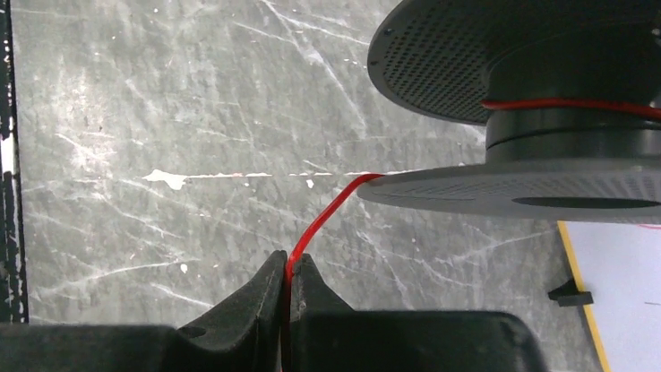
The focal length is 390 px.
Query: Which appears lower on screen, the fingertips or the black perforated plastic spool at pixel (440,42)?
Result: The fingertips.
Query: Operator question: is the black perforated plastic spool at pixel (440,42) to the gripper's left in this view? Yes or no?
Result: No.
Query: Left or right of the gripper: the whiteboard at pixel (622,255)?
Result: right
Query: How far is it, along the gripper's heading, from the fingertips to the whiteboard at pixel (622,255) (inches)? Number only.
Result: 5.1
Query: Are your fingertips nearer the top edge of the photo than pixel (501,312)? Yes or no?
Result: Yes.
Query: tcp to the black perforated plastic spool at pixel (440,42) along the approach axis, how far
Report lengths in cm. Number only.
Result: 7.8
